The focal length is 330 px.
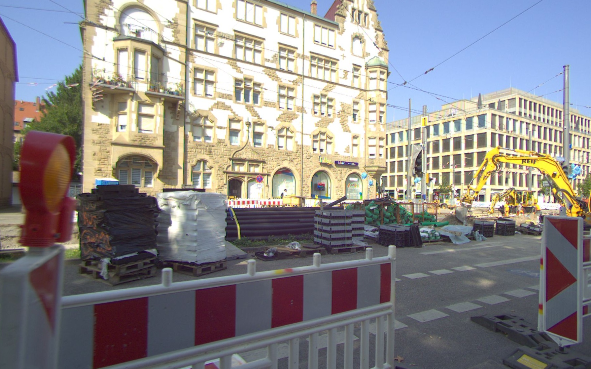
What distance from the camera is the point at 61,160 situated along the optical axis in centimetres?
4291

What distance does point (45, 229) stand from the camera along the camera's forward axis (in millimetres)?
12762

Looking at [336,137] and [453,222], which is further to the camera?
[336,137]

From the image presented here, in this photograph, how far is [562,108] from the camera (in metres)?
18.4

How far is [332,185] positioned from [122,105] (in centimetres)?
1990

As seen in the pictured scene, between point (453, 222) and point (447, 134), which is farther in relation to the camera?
point (447, 134)

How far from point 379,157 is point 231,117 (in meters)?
16.7

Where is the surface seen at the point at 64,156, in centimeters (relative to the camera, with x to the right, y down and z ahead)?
(-2792, -319, 4060)

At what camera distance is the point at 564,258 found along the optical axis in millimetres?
2857

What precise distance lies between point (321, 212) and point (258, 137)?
2343 centimetres

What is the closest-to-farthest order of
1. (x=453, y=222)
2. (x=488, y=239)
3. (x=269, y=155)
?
(x=488, y=239), (x=453, y=222), (x=269, y=155)

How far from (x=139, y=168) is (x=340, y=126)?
19570 mm

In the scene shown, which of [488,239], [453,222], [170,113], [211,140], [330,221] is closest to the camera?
[330,221]

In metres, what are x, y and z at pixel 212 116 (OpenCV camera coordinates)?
(-6.97, -5.47, 27.95)

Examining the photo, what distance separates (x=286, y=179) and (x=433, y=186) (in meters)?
48.4

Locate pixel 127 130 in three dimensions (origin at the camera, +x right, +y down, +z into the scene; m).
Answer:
(-11.83, -3.64, 23.58)

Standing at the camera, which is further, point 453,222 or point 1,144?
point 1,144

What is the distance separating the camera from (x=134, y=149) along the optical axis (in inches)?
937

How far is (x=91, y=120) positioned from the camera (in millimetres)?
23372

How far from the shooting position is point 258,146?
30.1 metres

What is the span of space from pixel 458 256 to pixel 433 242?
2.02 metres

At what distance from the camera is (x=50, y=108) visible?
1849 inches

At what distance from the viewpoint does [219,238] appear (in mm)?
6143
